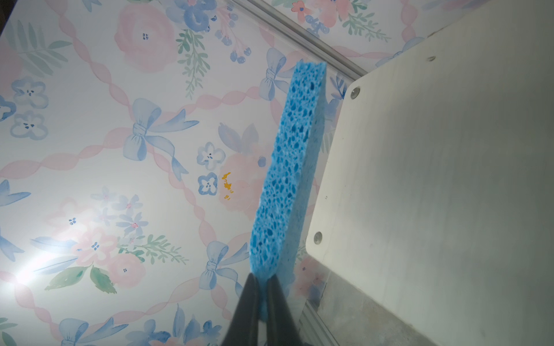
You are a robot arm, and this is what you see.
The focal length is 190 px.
what is distance of the point at 80,221 to the camera
Reply in plain English.

Maybe 45.6 cm.

Estimate the camera's range to the blue sponge at 288,179. Reply in plain English.

Roughly 9.5 cm from the viewpoint.

Guess how far the point at 227,73 is from the lens. Reply in plain English.

Roughly 53.8 cm.

Depth to the point at 130,332, please. Reply in plain English.

Maybe 53.0 cm.

Range to the point at 280,154? Reply in plain English.

10.0 cm from the camera.

If I'm looking through this camera, how far away is the point at 280,127? Reply in plain English.

The depth is 10.4 cm.

Depth estimate for the point at 119,189, please. Reply in plain English.

47.2 cm, roughly.

Along the viewing direction, how far away is the point at 459,295? Reply in plain English.

9.7 cm.

